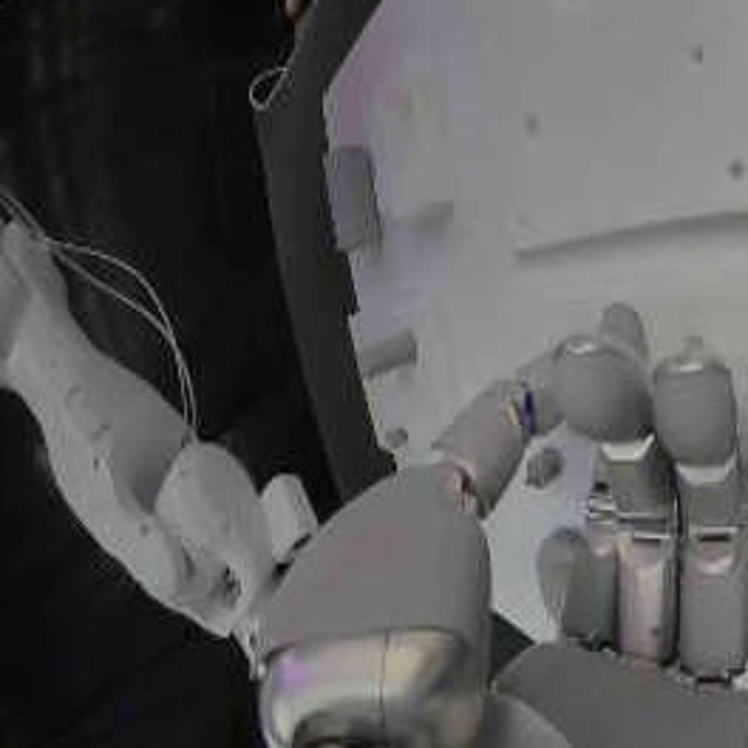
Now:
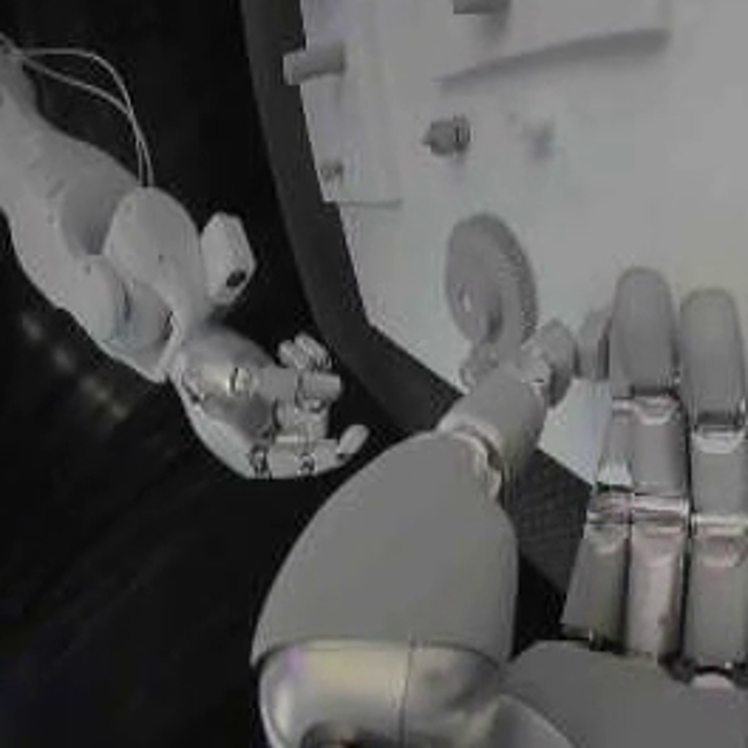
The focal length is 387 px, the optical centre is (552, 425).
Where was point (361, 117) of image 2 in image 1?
[432, 404]
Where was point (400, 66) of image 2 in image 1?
[480, 377]
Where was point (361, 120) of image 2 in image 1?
[432, 406]
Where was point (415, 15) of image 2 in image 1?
[499, 339]
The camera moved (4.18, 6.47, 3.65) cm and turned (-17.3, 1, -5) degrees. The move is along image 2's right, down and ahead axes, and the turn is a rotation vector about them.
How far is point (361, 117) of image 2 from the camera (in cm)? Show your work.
Match in image 1: (432, 404)
Lens distortion: too large to triangulate
Depth ≈ 19.8 cm
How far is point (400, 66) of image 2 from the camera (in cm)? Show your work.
Match in image 1: (480, 377)
Lens distortion: too large to triangulate
Depth ≈ 16.3 cm
